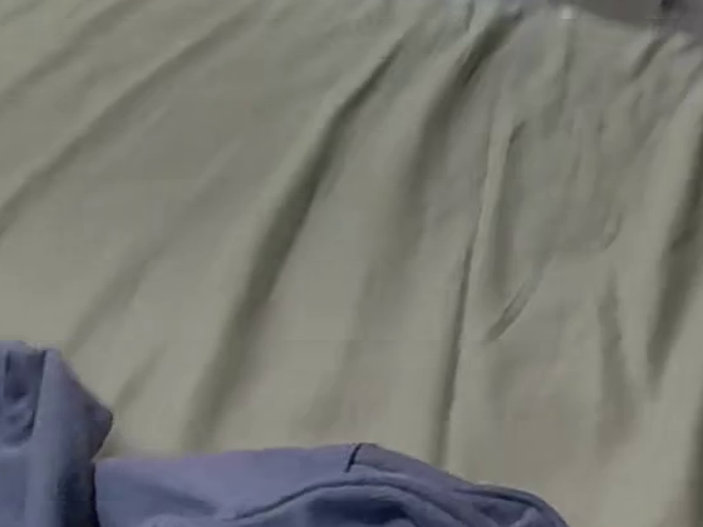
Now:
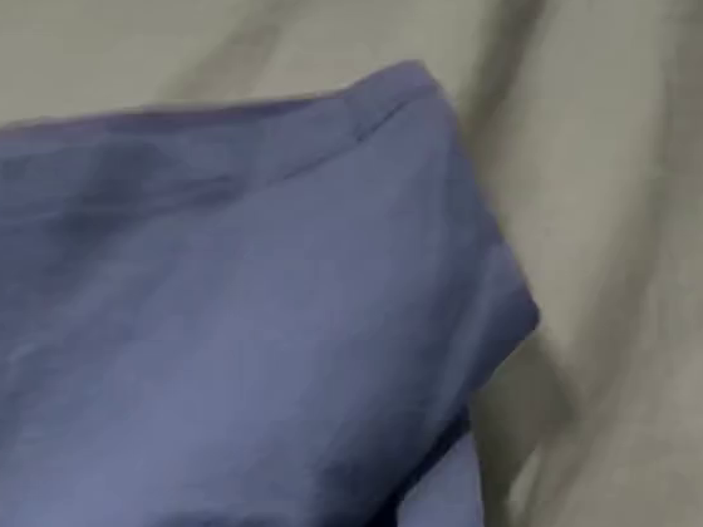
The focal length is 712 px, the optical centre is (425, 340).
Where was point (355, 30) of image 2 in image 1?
[178, 278]
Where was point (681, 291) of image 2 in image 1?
[361, 397]
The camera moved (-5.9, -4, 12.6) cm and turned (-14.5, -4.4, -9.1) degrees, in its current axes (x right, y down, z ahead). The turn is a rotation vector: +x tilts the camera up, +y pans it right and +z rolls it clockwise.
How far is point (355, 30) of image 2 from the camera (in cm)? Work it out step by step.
Same point in image 1: (178, 278)
Lens distortion: too large to triangulate
Estimated depth ≈ 17.8 cm
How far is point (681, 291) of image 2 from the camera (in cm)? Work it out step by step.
Same point in image 1: (361, 397)
Lens distortion: too large to triangulate
Estimated depth ≈ 15.5 cm
